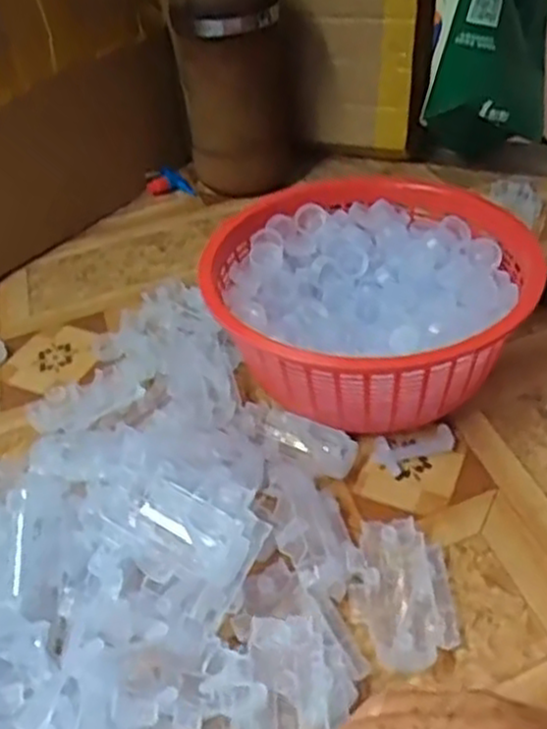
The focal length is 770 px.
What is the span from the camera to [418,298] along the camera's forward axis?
458 millimetres

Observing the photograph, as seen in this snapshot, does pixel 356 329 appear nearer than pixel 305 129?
Yes

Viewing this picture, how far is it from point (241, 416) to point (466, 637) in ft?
0.548

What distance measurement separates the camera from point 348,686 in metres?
0.312

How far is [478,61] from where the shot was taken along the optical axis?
0.635m

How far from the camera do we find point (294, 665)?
317mm

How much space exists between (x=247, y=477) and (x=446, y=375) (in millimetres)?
113

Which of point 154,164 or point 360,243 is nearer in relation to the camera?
point 360,243

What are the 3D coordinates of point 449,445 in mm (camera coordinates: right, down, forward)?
(97, 45, 429)

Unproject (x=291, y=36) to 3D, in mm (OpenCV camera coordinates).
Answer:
(16, -295, 681)

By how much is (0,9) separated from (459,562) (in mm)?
479

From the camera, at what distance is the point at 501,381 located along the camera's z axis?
0.466 metres

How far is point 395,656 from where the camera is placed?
0.329 metres

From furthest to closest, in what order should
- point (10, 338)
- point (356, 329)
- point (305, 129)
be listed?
1. point (305, 129)
2. point (10, 338)
3. point (356, 329)

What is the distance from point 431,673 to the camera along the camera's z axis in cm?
33.0

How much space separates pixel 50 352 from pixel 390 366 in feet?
0.855

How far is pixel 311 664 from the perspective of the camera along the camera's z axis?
31.5 centimetres

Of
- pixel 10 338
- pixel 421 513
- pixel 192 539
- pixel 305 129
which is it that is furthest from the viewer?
pixel 305 129

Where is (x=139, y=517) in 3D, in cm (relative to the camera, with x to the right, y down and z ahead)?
(-5.9, 6.8, 34.4)

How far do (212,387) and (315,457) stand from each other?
78 mm

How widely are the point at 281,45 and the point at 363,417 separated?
0.407m

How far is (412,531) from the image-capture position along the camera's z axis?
1.212ft
